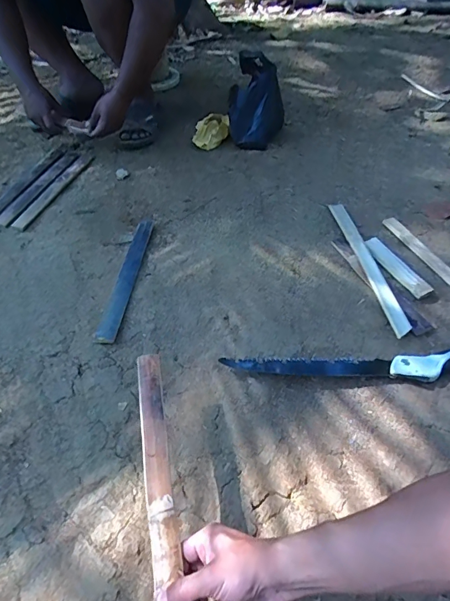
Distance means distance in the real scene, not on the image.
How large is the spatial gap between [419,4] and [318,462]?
8.666ft

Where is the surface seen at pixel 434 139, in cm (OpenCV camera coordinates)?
(61.4, -47.3, 116.5)

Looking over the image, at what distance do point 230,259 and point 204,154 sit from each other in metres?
0.495

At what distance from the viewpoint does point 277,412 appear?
64.5 centimetres

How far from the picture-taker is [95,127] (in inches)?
43.78

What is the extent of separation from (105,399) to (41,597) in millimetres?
267

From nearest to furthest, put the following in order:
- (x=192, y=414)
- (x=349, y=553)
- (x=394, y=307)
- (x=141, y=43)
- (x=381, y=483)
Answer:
(x=349, y=553) → (x=381, y=483) → (x=192, y=414) → (x=394, y=307) → (x=141, y=43)

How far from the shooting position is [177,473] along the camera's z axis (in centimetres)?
58.9

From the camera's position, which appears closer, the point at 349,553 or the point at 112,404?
the point at 349,553

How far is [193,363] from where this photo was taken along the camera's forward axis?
0.716 metres

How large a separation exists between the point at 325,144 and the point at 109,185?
0.663m

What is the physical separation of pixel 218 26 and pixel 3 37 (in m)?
1.145

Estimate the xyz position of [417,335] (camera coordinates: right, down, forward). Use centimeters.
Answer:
(34.7, 6.3, 71.8)

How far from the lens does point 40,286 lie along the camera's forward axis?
0.838m

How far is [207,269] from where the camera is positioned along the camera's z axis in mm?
855

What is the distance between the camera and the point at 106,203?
1.053m

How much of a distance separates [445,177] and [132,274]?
2.767 feet

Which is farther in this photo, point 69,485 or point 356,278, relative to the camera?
point 356,278

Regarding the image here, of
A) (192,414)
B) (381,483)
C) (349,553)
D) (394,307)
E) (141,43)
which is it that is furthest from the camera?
(141,43)

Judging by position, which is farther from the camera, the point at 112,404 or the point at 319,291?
the point at 319,291

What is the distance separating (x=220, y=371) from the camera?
2.295 ft

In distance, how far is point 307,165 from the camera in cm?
113.7

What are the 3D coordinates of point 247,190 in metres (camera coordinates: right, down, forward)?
(0.059, -0.291, 1.054)
